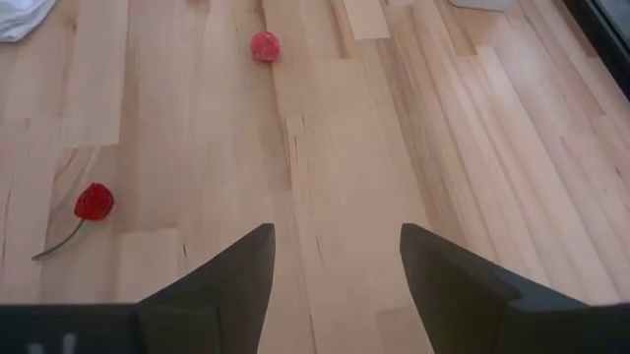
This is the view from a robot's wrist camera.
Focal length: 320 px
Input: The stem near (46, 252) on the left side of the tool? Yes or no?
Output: yes
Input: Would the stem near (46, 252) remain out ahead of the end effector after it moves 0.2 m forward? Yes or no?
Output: no
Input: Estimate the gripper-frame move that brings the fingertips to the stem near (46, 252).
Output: left by 0.205 m, down by 0.076 m, forward by 0.101 m
